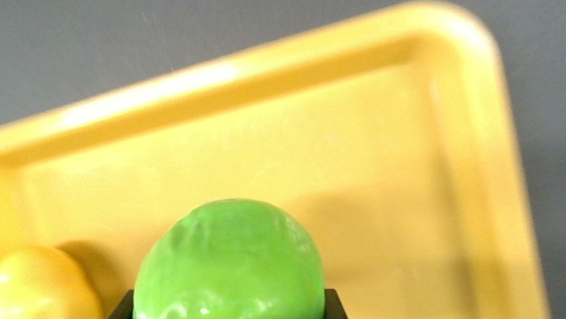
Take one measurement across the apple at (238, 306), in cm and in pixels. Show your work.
Real size ≈ 6.4 cm
Edge pixels: (133, 306), (324, 306)
Size in pixels = 324 − 133 = 191 px
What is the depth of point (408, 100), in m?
0.210
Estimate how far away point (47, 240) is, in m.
0.266
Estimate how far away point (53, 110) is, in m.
0.255
